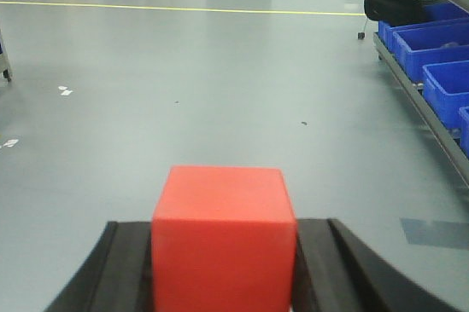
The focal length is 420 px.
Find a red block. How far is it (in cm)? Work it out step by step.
Location: (224, 234)
Edge pixels: (152, 249), (294, 254)
Size in the image = √((294 - 152)² + (254 - 249)²) = 142 px
Actual size ≈ 3.5 cm
Depth = focal length × actual size / size in the image = 420 × 3.5 / 142 = 10.4 cm
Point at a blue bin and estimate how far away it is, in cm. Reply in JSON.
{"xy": [452, 83], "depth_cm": 180.6}
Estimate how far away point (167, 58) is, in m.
2.883
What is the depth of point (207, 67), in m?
2.724
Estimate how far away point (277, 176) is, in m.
0.124
